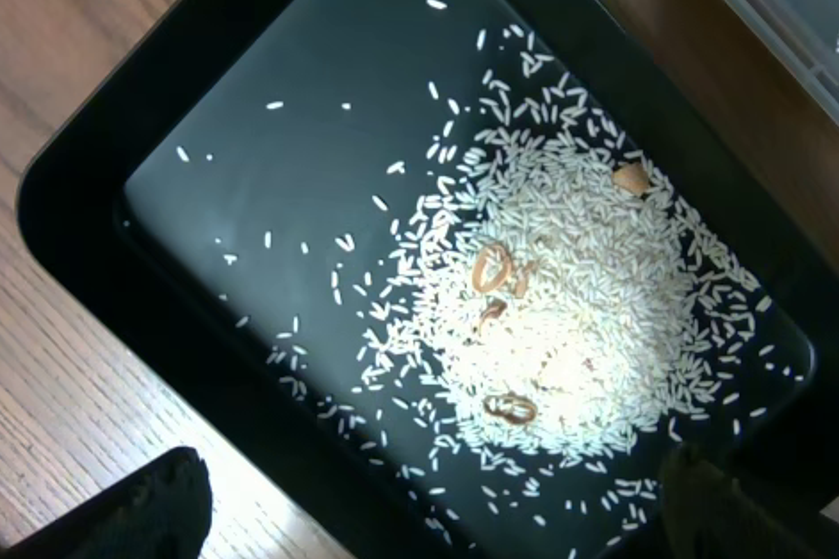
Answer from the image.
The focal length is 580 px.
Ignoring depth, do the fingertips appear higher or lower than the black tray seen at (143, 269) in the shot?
lower
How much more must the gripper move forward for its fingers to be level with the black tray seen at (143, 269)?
132mm
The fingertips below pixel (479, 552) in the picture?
no
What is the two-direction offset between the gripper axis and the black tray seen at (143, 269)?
112mm left, then 26mm down
